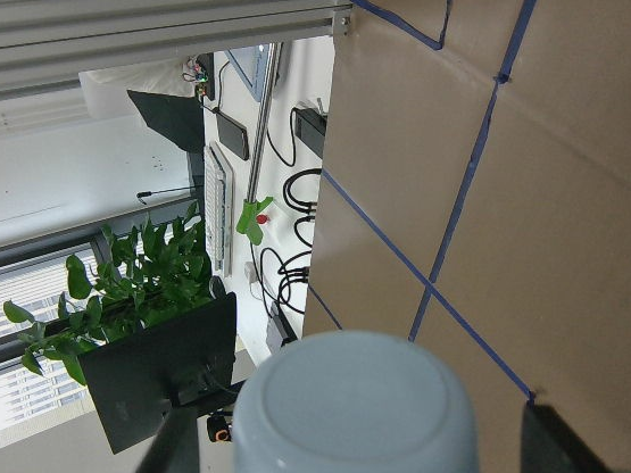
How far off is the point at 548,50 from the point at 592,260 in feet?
0.523

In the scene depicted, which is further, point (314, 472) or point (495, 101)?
point (495, 101)

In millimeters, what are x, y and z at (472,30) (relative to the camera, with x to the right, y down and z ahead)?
(129, -170, 432)

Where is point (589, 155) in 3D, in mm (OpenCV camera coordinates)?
(195, -58, 375)

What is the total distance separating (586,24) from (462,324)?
0.318 meters

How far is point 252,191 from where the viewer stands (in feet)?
3.264

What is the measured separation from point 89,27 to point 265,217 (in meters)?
0.751

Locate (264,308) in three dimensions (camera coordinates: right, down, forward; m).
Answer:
(-0.132, 0.187, 1.371)

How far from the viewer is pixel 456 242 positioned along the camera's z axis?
20.90 inches

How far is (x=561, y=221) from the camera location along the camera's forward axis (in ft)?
1.357

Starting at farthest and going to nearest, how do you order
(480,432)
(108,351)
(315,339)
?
1. (108,351)
2. (480,432)
3. (315,339)

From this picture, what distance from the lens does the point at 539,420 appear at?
0.134 metres

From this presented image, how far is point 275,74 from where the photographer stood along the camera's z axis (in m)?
0.906

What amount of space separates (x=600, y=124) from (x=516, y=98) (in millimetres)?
73

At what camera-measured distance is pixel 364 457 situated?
0.379 ft

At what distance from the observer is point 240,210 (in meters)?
1.323

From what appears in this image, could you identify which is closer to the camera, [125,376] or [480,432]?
[480,432]

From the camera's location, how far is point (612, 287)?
1.284ft

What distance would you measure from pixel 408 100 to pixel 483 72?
0.339 feet

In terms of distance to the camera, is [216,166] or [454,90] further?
[216,166]

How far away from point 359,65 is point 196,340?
0.723 m

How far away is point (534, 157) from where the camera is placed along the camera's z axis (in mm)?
417

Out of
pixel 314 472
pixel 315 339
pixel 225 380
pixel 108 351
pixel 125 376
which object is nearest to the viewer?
pixel 314 472
